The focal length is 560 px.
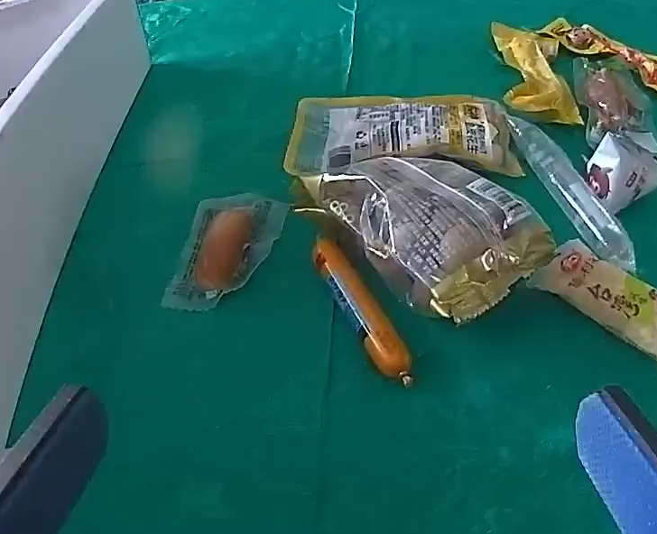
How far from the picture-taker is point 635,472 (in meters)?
0.083

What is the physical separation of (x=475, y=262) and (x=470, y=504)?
0.341 feet

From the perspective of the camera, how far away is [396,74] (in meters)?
0.450

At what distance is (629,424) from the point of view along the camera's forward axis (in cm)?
9.1

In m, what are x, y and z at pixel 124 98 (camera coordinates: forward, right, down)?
(0.435, -0.175, -0.141)

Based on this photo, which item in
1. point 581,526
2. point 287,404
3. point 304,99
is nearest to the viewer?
point 581,526

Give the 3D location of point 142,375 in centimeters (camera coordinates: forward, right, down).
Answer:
(26.5, -9.3, 5.5)

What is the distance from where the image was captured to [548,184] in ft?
1.057

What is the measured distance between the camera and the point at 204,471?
8.98 inches

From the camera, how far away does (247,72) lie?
0.476 meters

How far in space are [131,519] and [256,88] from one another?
1.163ft

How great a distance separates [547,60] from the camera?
0.438 meters

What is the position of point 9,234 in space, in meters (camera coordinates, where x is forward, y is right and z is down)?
(0.261, -0.170, -0.015)

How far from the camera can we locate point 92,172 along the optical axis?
374 millimetres

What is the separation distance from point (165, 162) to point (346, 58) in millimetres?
198

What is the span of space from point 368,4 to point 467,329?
1.454ft

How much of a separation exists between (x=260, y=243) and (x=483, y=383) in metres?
0.145

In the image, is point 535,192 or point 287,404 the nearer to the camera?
point 287,404

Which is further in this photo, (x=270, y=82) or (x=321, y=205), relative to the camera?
(x=270, y=82)

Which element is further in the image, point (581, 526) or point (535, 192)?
point (535, 192)

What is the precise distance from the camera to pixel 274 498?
0.218 m

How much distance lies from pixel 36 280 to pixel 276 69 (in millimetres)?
289

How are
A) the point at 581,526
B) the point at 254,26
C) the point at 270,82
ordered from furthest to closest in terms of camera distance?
the point at 254,26, the point at 270,82, the point at 581,526
